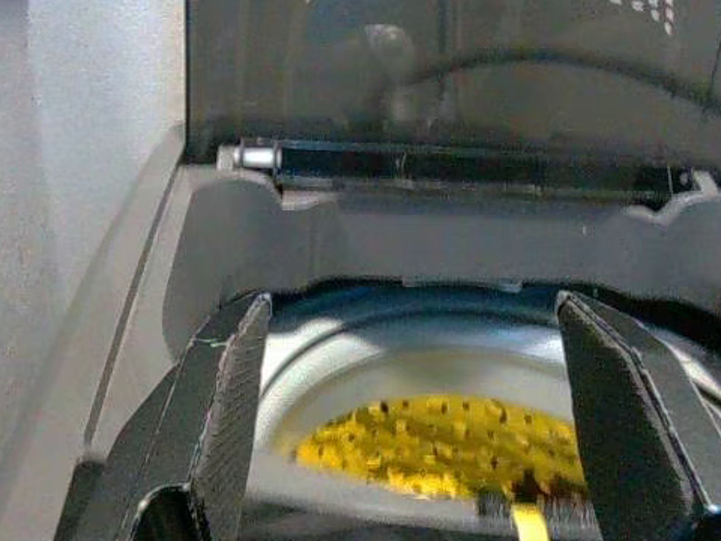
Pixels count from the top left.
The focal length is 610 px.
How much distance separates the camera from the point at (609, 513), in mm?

88 millimeters

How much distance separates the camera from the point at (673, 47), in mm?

445 millimeters

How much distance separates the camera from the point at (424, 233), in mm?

450 millimeters

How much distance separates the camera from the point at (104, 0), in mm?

527 millimeters

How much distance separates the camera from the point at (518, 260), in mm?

466 millimeters

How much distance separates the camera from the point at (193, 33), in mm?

397 millimeters

